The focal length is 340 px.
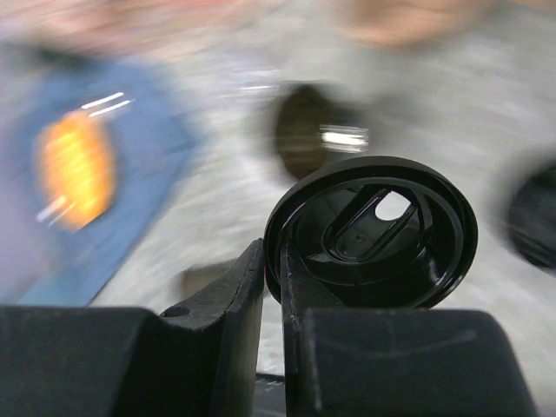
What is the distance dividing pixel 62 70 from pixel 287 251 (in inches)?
23.03

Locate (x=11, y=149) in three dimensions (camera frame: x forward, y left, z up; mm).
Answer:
(663, 536, 112)

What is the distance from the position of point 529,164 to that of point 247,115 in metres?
0.280

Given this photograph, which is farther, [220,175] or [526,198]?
[220,175]

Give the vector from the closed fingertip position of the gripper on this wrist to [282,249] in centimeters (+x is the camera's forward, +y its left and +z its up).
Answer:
(-1.1, -0.5, 0.1)

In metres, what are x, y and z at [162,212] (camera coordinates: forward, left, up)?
(0.499, 0.178, -0.008)

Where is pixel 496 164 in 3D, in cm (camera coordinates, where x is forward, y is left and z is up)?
(28.7, -17.9, 3.6)

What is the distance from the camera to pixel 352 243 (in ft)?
0.526

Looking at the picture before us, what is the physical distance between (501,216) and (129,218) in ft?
1.632

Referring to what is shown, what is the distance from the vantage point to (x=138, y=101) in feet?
1.549

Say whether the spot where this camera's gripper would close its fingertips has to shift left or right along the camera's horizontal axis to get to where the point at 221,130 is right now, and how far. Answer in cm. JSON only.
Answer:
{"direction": "left", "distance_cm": 7.2}

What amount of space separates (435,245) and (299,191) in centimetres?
7.1

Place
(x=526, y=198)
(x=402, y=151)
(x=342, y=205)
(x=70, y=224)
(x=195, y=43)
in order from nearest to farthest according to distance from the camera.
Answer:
(x=342, y=205), (x=526, y=198), (x=402, y=151), (x=195, y=43), (x=70, y=224)

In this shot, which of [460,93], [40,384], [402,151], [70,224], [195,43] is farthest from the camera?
[70,224]

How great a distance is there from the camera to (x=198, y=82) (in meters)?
0.418

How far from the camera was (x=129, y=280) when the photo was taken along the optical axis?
0.576 meters

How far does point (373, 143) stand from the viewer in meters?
0.332

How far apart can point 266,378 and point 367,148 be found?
0.341 metres

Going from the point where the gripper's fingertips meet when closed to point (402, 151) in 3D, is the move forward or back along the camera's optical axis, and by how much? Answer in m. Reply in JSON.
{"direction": "forward", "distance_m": 0.172}

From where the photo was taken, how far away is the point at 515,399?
0.028 metres

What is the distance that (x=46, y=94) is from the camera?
22.41 inches

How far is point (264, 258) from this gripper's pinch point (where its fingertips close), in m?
0.009

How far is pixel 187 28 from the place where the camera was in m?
0.409

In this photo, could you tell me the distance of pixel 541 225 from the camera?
0.245 metres

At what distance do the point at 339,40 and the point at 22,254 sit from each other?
2.607 ft

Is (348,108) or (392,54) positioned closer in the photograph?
(392,54)
